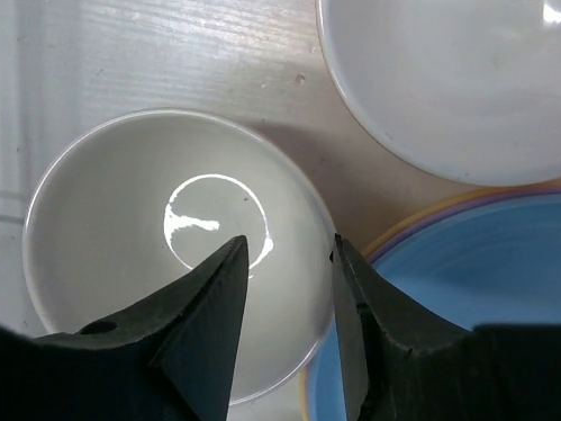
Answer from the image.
Operator: Need the closer of the spot at x=524, y=149 and the spot at x=354, y=307 to the camera.
Robot: The spot at x=354, y=307
Operator: Ranking the spot at x=238, y=20 and the spot at x=354, y=100 by distance from the camera, which comes out farther?
Robot: The spot at x=238, y=20
Operator: Say whether the spot at x=144, y=253 sits closer to the lens than the spot at x=45, y=296 does. Return a boolean.
Robot: False
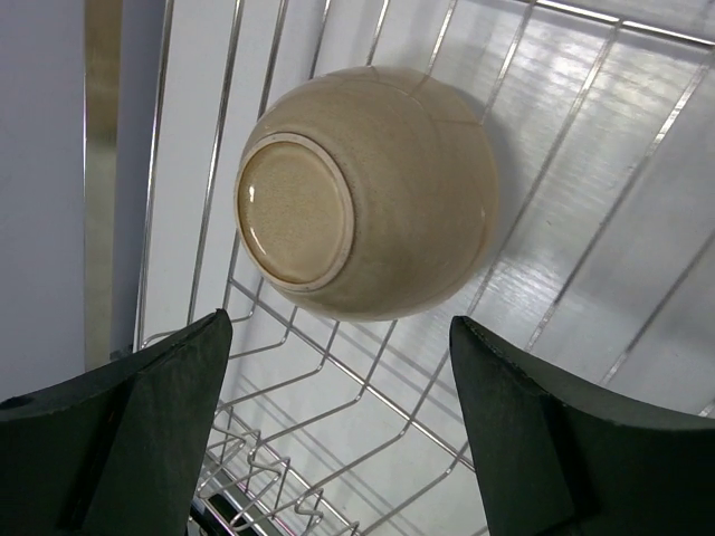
Operator: Need the closer of the spot at x=697, y=269 and the spot at x=198, y=383 to the camera.
Robot: The spot at x=198, y=383
Operator: Ranking the spot at x=604, y=227 and the spot at x=511, y=391 by distance from the camera, which comes out farther?
Robot: The spot at x=604, y=227
Operator: Say whether the spot at x=554, y=261 sits closer to the lens than the spot at x=589, y=45 does. Return a boolean.
Robot: False
